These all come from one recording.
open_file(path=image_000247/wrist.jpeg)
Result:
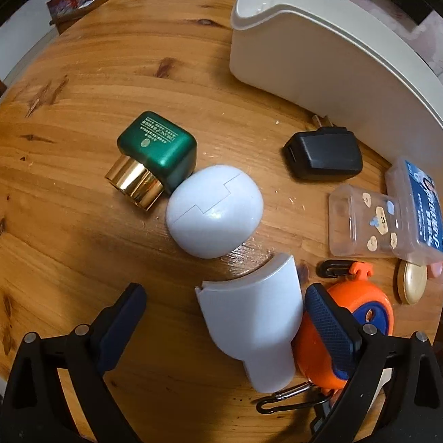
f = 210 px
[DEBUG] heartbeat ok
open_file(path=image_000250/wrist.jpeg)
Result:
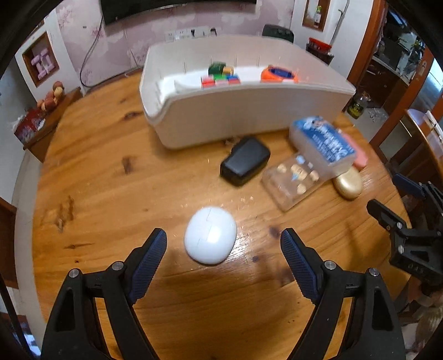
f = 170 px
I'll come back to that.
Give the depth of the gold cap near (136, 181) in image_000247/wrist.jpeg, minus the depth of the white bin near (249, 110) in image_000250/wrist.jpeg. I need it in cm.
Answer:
-8.5 centimetres
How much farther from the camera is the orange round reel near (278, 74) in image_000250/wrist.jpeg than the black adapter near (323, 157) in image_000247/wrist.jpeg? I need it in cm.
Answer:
13.7 centimetres
